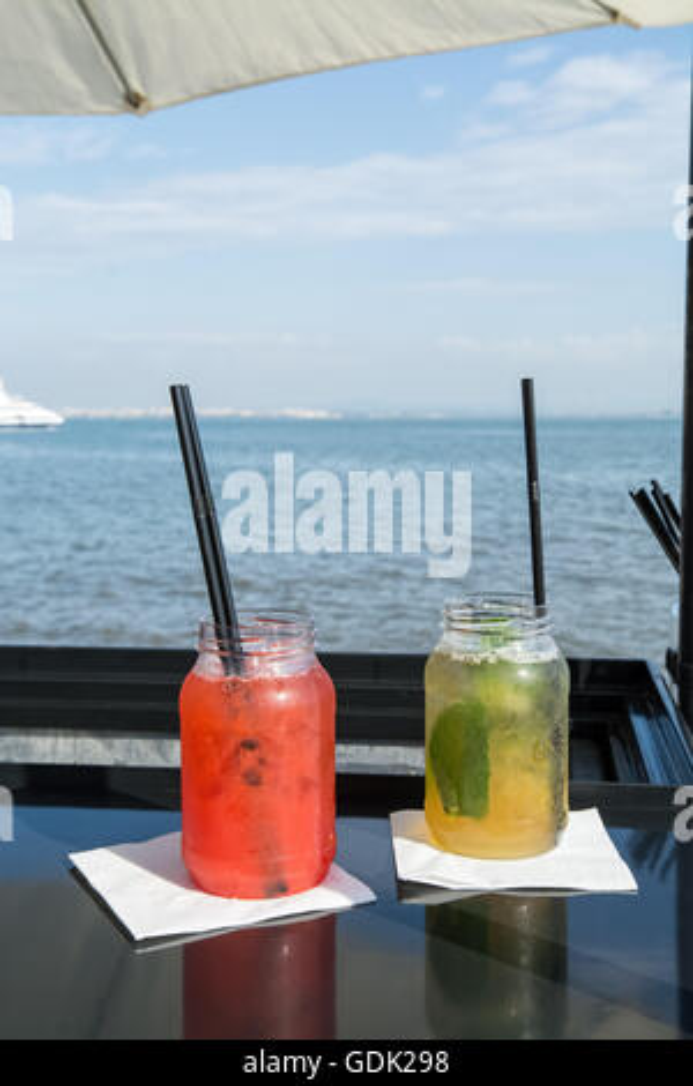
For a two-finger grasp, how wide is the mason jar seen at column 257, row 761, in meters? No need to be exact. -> 0.07 meters.
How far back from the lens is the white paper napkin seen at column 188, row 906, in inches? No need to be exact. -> 31 inches.
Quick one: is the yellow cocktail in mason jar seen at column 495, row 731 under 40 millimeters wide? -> No.
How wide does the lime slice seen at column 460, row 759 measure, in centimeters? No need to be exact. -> 3 centimeters.
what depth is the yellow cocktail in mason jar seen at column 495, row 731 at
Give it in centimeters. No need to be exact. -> 84 centimeters.
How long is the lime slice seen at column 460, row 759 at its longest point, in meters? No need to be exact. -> 0.06 meters.
